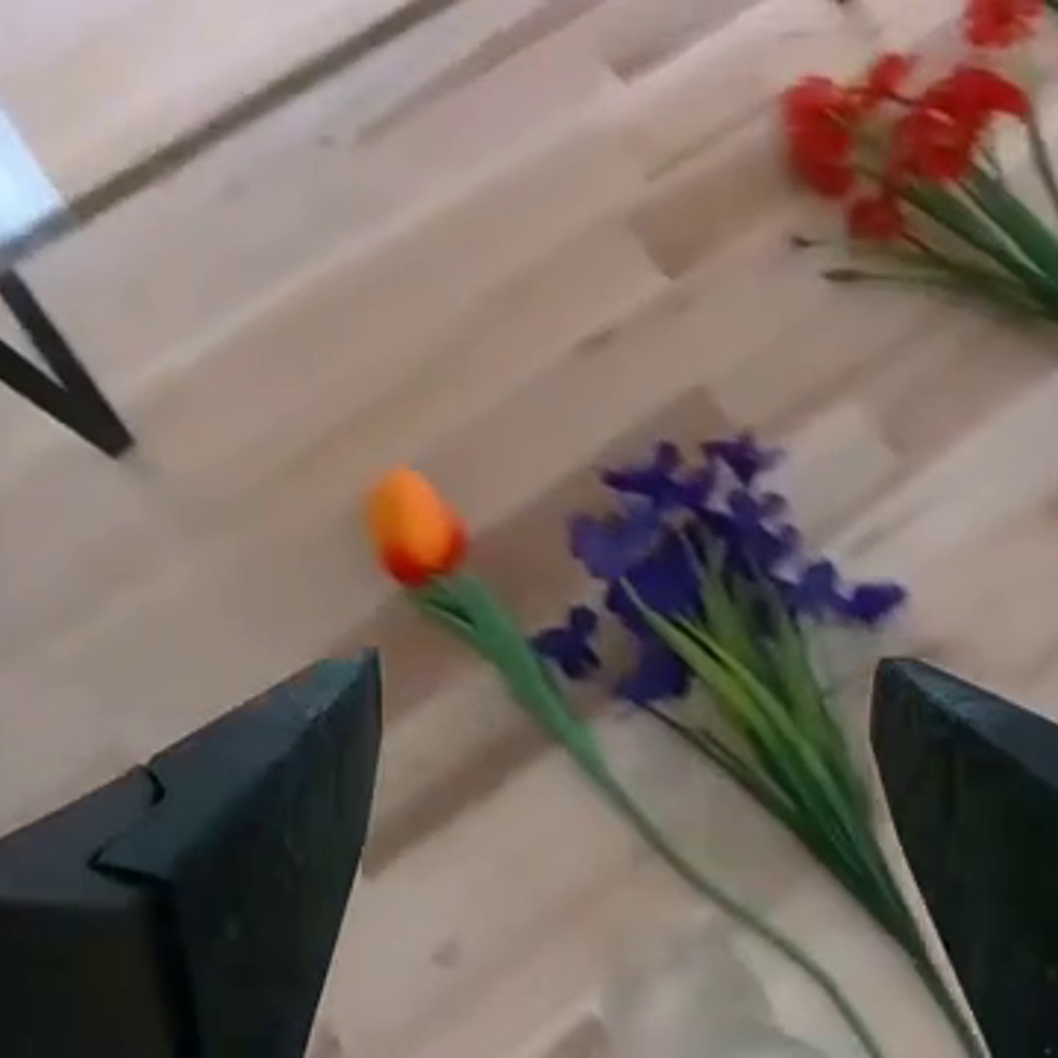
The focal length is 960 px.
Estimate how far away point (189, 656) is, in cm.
37.9
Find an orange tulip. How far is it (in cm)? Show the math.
Location: (415, 527)
Edges: (394, 470), (434, 575)
Size in pixels = sqrt((434 - 394)^2 + (575 - 470)^2) = 112 px
Actual size: about 4.4 cm
Distance from the camera = focal length * actual size / size in pixels = 960 * 4.4 / 112 = 37.7 cm
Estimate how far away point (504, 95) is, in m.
0.437
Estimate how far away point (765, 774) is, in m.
0.369
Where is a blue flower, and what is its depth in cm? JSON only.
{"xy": [565, 645], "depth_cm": 38.5}
